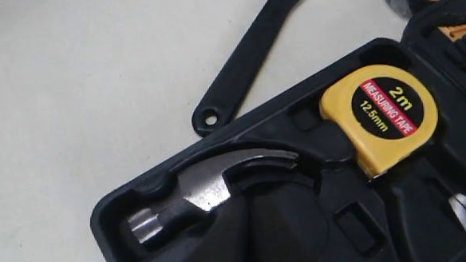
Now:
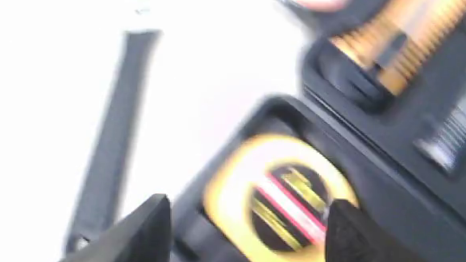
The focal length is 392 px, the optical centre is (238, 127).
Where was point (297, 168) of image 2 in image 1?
[398, 84]
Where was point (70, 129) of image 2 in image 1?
[214, 43]
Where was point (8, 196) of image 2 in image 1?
[159, 77]
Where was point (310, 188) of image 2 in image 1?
[407, 99]
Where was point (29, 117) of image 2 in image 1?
[185, 29]
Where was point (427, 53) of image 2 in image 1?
out of view
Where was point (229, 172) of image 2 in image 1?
[343, 79]
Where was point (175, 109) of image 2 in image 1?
[296, 45]
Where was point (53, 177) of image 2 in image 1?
[195, 72]
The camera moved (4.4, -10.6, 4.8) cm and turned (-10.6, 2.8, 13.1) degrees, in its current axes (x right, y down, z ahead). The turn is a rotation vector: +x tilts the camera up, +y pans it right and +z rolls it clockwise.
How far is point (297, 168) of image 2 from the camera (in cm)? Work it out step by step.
In image 1: (398, 84)
Lens distortion: small
With the camera's turn undone = (398, 84) rotated by (10.6, -2.8, -13.1) degrees = (360, -24)
Disparity in y = -24 - 168 = -192 px
Pixels from centre = -24 - 127 = -151 px
Depth = (focal length × move down - pixels from centre × move ahead) / disparity = (392 × (-10.6) - (-151) × 4.8) / (-192) = (-4155.2 - (-724.8)) / (-192) = -3430.4 / (-192) = 17.9 cm
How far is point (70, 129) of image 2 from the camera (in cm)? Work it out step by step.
In image 1: (214, 43)
Lens distortion: small
With the camera's turn undone = (214, 43) rotated by (10.6, -2.8, -13.1) degrees = (165, -26)
Disparity in y = -26 - 129 = -155 px
Pixels from centre = -26 - 127 = -153 px
Depth = (focal length × move down - pixels from centre × move ahead) / disparity = (392 × (-10.6) - (-153) × 4.8) / (-155) = (-4155.2 - (-734.4)) / (-155) = -3420.8 / (-155) = 22.1 cm
